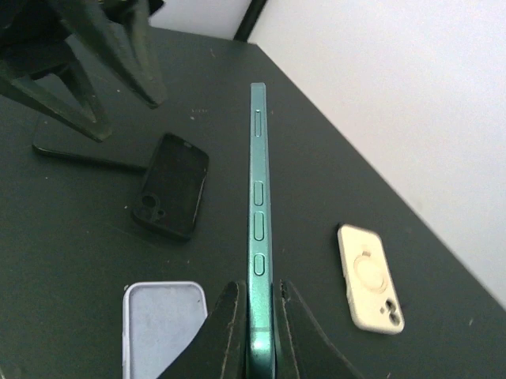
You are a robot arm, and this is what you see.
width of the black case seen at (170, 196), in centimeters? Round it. Width-wise, the black case seen at (170, 196) comes in at 7 centimeters.
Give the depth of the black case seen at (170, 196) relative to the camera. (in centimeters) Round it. The camera sees the black case seen at (170, 196) at a depth of 37 centimeters.
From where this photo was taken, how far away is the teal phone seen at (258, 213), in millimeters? The distance from the camera to the teal phone seen at (258, 213) is 106 millimeters.
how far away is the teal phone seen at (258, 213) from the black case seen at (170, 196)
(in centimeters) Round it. Between the black case seen at (170, 196) and the teal phone seen at (258, 213), the distance is 28 centimeters.
